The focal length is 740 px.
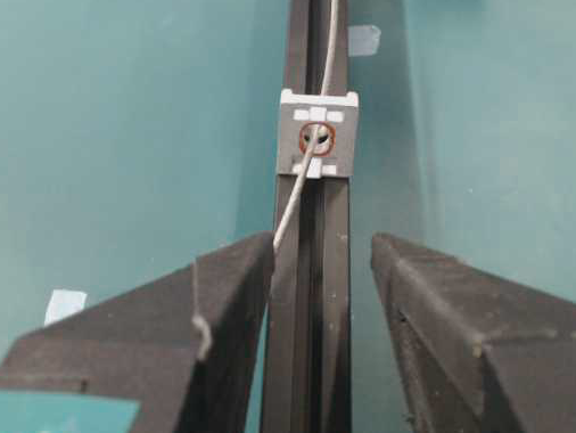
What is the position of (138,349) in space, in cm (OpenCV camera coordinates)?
(-1.7, 1.5, 8.2)

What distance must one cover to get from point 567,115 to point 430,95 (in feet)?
0.164

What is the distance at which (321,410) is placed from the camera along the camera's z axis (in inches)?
6.23

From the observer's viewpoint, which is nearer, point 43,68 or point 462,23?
point 43,68

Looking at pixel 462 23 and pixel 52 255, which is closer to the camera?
pixel 52 255

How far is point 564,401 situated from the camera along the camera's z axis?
2.90 inches

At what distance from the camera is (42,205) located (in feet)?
0.767

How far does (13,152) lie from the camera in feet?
0.810

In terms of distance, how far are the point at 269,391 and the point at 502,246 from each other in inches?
4.12

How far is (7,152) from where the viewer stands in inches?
9.72

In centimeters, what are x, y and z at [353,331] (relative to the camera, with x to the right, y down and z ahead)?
(1.9, 3.3, 21.2)

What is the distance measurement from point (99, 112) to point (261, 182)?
0.211ft

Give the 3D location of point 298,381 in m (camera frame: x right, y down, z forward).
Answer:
(0.002, 0.037, 0.165)

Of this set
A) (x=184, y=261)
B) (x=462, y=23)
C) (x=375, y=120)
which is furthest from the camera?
(x=462, y=23)

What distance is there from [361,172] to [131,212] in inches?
3.02

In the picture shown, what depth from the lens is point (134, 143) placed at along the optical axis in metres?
0.252

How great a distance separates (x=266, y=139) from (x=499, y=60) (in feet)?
0.325

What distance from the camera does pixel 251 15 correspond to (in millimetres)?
295

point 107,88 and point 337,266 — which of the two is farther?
point 107,88

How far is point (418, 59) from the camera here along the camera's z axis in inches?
11.17

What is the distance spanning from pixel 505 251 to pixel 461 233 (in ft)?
0.048

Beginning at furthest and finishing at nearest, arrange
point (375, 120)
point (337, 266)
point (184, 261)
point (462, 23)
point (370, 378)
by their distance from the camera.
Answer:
point (462, 23)
point (375, 120)
point (184, 261)
point (370, 378)
point (337, 266)

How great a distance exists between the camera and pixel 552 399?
0.074 metres
